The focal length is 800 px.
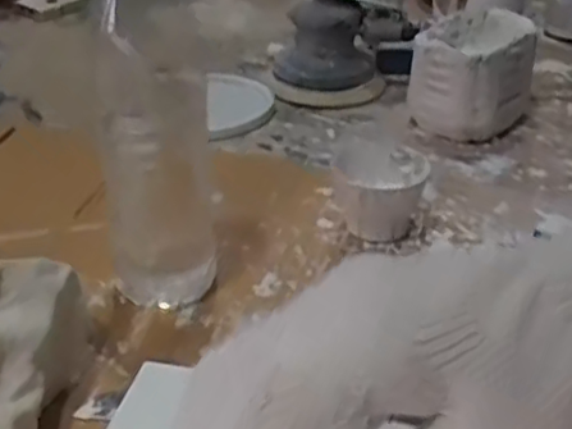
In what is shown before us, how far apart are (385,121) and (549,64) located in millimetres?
226

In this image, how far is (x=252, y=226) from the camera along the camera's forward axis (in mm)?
546

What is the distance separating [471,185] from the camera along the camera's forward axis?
0.59 meters

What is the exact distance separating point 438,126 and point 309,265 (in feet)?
0.76

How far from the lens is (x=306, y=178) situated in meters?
0.60

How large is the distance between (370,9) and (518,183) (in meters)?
0.23

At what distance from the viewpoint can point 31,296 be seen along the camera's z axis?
38.1 cm

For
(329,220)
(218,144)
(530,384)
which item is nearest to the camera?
(530,384)

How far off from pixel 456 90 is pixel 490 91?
0.03 meters

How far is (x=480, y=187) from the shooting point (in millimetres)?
596

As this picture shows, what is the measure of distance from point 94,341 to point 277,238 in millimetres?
143

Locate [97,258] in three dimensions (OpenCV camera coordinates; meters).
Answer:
(-0.115, 0.026, 0.498)

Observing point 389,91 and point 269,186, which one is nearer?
point 269,186

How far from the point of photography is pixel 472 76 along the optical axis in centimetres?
62.3

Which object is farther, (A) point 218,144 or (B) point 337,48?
(B) point 337,48

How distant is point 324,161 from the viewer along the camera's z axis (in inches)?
24.55

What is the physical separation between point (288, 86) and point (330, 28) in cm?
6.6

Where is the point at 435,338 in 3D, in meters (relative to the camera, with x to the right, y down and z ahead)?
(0.035, 0.029, 0.184)

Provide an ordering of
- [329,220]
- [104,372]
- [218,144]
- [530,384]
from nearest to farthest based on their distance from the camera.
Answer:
[530,384], [104,372], [329,220], [218,144]

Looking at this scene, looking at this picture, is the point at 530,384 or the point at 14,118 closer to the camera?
the point at 530,384

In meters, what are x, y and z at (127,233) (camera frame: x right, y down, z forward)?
(-0.087, 0.010, 0.443)

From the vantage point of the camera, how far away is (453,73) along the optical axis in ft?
2.06

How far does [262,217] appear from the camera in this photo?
1.820 feet
